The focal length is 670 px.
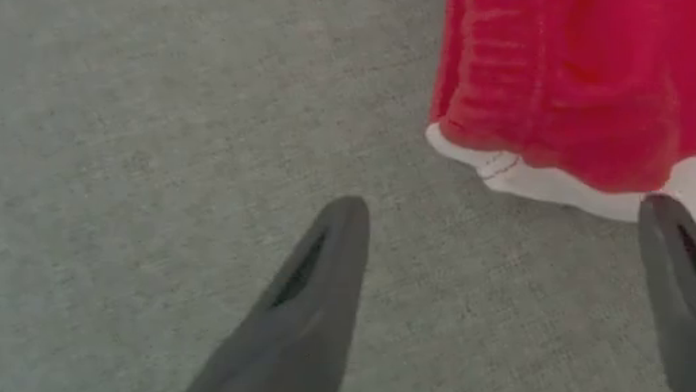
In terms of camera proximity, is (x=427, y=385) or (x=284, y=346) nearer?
(x=284, y=346)

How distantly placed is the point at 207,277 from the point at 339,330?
79 mm

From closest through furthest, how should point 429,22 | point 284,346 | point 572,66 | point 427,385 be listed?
1. point 284,346
2. point 572,66
3. point 427,385
4. point 429,22

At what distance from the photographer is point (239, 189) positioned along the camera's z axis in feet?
0.556

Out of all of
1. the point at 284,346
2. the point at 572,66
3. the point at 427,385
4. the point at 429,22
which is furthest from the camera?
the point at 429,22

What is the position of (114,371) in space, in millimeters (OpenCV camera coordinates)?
(-48, 36, 162)

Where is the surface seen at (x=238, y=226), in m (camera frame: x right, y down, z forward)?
(-0.024, 0.007, 0.167)

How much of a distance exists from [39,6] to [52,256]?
0.068m

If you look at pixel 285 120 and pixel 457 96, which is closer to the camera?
pixel 457 96

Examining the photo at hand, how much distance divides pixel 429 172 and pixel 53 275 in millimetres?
85

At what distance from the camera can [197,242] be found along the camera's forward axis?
0.548 feet

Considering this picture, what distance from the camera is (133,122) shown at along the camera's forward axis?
0.585ft

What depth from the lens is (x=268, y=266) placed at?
163mm

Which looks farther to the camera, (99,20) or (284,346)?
(99,20)

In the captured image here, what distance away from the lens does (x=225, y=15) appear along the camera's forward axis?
0.607 ft

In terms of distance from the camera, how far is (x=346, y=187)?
0.166 m

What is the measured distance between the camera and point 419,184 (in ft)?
0.538

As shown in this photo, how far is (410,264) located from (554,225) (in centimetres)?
3.6

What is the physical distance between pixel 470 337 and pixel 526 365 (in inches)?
0.56

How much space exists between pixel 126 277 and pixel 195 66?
0.174ft

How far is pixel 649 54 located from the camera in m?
0.116

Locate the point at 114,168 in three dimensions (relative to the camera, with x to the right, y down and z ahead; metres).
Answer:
(-0.053, -0.007, 0.175)

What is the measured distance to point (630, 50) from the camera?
11.8 centimetres
